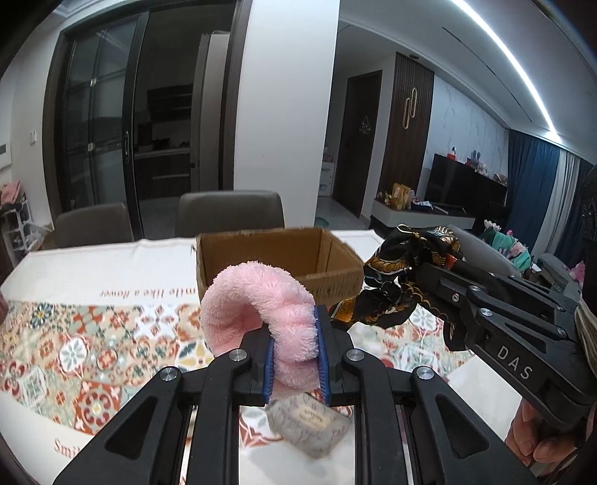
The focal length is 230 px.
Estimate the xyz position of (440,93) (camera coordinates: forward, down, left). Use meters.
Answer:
(2.042, -2.151, -1.942)

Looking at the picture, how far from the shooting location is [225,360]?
75mm

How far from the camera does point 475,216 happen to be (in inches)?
116.59

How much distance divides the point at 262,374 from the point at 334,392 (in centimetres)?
2.5

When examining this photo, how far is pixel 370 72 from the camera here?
223.4cm

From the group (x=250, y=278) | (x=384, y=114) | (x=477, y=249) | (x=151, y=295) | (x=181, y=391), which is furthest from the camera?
(x=384, y=114)

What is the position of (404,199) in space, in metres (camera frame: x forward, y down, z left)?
(2.357, -0.620, -1.232)

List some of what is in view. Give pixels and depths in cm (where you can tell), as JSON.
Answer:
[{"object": "fluffy pink cloth", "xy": [258, 302], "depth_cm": 10.4}, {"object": "open cardboard box", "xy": [276, 261]}, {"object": "scarf", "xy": [403, 284], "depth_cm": 13.2}, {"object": "label", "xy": [314, 416], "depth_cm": 24.5}, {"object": "tablecloth", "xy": [93, 336]}]

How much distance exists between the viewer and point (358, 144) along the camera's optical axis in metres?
2.96

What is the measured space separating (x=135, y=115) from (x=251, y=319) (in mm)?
3932

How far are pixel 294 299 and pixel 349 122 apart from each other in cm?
370.7

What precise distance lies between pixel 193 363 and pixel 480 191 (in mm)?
4219

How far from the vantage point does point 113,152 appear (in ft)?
6.93

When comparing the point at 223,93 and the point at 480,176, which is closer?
the point at 223,93

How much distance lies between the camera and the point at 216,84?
113.8 centimetres

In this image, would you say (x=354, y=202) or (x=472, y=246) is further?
(x=354, y=202)

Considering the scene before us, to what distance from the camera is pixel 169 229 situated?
2204 mm

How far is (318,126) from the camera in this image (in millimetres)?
1341
